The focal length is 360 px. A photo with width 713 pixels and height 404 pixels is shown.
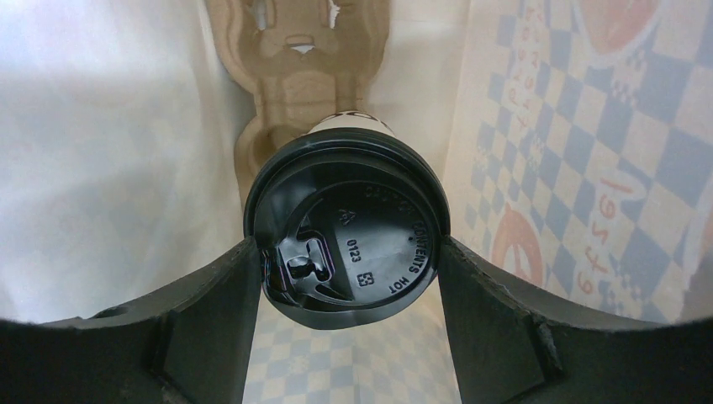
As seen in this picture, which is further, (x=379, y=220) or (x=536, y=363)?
(x=379, y=220)

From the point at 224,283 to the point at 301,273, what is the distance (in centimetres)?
4.7

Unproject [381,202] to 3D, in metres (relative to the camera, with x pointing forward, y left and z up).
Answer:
(0.136, -0.010, 0.000)

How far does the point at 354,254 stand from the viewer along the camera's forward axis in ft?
0.47

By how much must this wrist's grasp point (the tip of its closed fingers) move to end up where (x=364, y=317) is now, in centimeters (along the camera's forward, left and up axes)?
(0.7, -0.6, -3.3)

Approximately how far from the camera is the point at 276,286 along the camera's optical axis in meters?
0.14

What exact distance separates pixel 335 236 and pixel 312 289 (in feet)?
0.08

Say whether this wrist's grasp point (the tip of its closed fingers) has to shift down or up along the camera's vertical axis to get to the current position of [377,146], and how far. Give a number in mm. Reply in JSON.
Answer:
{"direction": "up", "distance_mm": 37}

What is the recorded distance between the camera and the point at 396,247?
0.470 feet

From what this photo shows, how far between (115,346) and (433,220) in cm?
10.9

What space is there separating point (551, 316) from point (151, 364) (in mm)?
75

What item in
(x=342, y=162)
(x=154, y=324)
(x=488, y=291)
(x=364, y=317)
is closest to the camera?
(x=154, y=324)

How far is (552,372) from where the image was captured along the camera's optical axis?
0.205 feet

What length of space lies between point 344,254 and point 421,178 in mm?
42

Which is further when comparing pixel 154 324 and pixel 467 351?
pixel 467 351

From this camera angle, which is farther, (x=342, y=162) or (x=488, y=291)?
(x=342, y=162)

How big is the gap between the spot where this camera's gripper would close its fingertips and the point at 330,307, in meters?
0.03

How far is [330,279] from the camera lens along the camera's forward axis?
0.15 metres

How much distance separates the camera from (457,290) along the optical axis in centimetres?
11.8

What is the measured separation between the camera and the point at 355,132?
0.435ft

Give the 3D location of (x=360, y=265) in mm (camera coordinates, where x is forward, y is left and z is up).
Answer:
(146, -2, -25)

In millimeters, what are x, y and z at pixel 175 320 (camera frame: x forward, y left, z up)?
(73, 36, -24)

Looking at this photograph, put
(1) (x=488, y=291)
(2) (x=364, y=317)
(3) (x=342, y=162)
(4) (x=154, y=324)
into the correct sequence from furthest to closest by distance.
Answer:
(2) (x=364, y=317), (3) (x=342, y=162), (1) (x=488, y=291), (4) (x=154, y=324)

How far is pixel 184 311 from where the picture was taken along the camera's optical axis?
3.04 inches

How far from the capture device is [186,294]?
87mm

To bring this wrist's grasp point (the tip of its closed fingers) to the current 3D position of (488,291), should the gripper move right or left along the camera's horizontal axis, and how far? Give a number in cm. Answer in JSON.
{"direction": "right", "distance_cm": 3.5}
